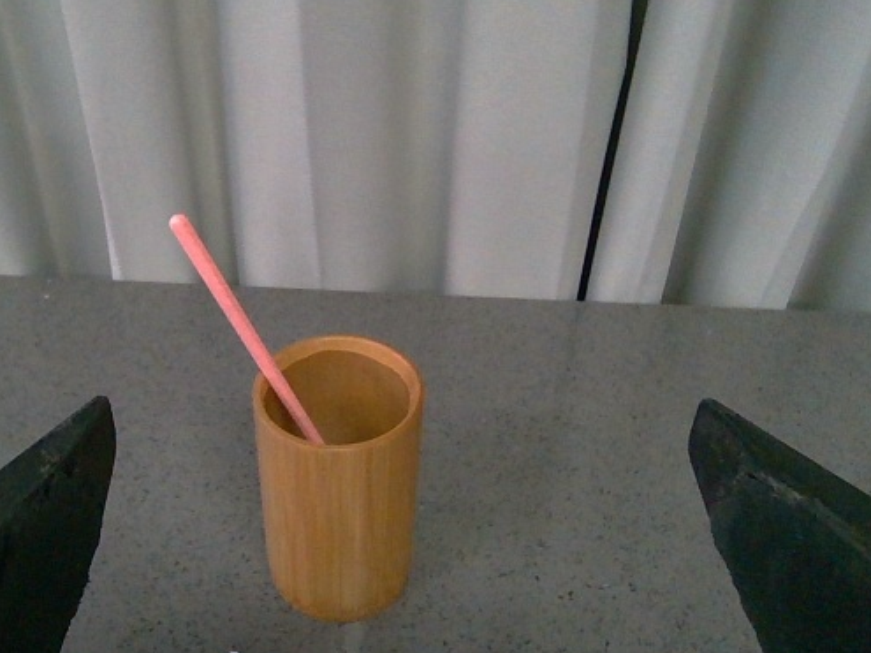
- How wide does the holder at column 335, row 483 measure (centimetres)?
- 7.5 centimetres
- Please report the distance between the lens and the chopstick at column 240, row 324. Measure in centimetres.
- 32.0 centimetres
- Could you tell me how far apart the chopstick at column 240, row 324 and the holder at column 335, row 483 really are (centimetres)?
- 8.2 centimetres
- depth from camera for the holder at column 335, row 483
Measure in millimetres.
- 304 millimetres
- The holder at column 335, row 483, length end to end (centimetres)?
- 14.8 centimetres
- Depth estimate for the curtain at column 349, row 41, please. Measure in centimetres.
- 52.1 centimetres
